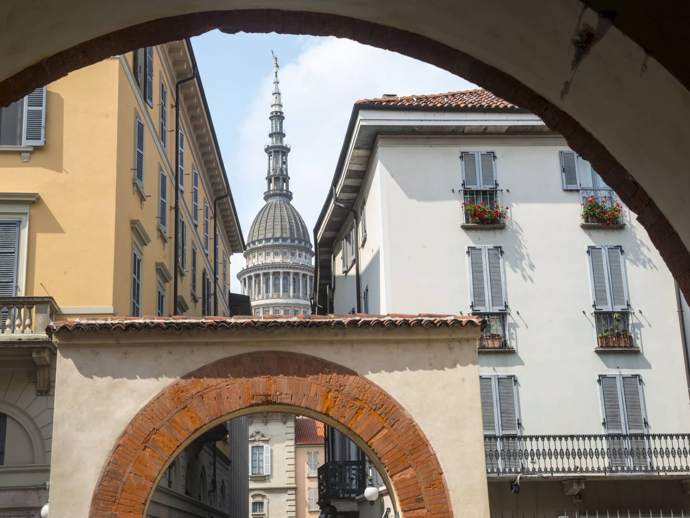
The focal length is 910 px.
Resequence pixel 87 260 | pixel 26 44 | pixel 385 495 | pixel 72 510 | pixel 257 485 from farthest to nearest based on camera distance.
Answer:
pixel 257 485
pixel 385 495
pixel 87 260
pixel 72 510
pixel 26 44

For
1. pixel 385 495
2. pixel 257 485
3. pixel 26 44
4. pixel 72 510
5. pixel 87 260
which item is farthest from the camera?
pixel 257 485

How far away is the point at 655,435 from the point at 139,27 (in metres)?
18.4

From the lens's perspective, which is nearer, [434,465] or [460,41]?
[460,41]

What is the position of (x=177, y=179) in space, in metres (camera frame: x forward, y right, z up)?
(27.26, -5.04, 2.40)

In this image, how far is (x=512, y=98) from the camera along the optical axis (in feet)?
16.1

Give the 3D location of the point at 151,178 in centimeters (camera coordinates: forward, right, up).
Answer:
(2388, -509, 212)

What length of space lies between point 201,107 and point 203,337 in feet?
59.2

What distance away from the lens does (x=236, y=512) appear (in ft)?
142

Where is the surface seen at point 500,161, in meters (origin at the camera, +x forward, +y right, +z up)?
(22.67, 3.88, 2.43)

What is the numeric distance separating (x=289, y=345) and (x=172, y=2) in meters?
9.82

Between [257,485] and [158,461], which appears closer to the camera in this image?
[158,461]

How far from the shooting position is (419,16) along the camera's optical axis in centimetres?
442

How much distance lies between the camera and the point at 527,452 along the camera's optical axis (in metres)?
20.1

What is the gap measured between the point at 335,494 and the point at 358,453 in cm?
139

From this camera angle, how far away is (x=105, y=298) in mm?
18912

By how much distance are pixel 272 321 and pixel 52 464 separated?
378cm

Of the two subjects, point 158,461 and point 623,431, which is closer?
point 158,461

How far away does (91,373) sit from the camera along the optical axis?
44.3 ft

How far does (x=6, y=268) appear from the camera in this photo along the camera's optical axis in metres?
18.7

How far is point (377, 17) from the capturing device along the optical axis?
462 cm

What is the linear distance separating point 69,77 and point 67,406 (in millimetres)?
9577

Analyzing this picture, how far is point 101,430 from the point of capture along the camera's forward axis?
13.3 metres
